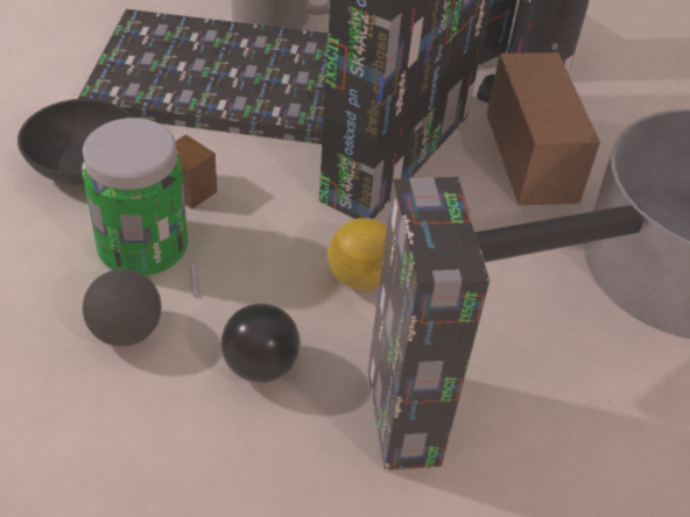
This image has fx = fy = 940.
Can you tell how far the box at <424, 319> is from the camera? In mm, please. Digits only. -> 520
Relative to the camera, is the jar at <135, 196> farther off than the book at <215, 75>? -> no
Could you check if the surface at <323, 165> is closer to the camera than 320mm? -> no
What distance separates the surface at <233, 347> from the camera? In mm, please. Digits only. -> 644
